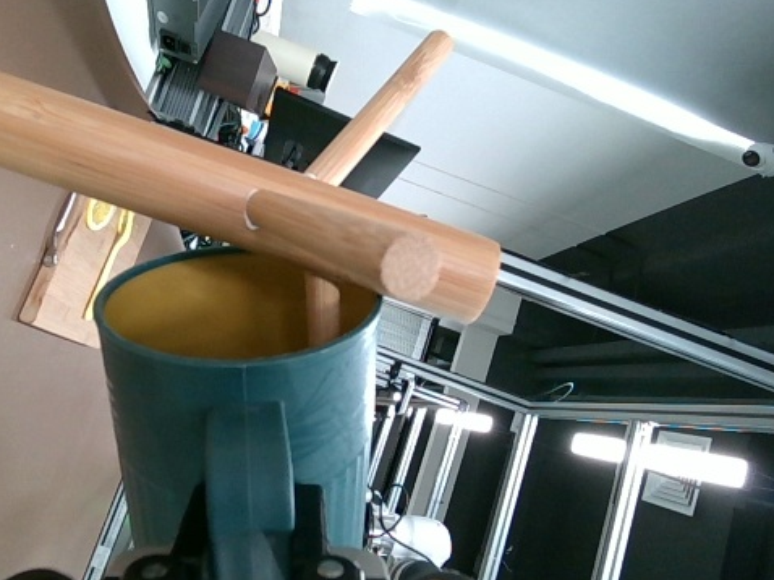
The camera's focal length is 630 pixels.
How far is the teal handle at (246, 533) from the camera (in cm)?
13.2
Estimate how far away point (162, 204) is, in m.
0.161
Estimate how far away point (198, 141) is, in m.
0.167
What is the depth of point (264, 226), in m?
0.159
